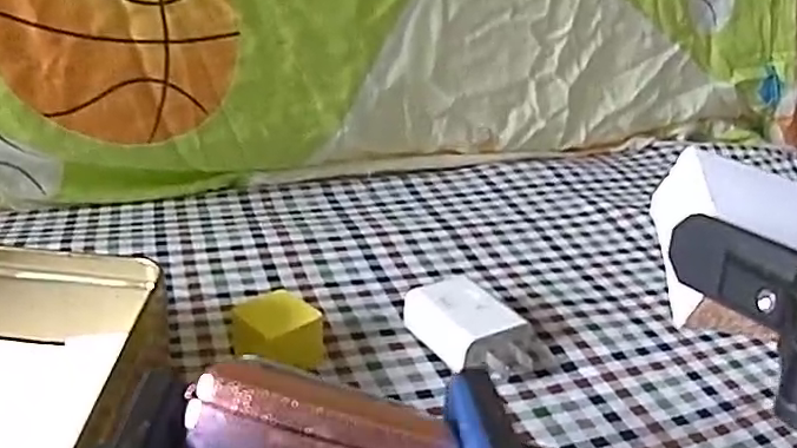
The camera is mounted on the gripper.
Of the yellow block at [277, 327] or the white plug, which would a left-moving sweep hit last?
Answer:
the yellow block
Suppose someone exchanges the positions of the yellow block at [277, 327] and the white plug; where would the yellow block at [277, 327] sit relative to the white plug in the photo, right or left?
Answer:
right
With x increasing rightward, is the step dx from the image centre to the open gold tin at [8, 268] positive?
Answer:
no
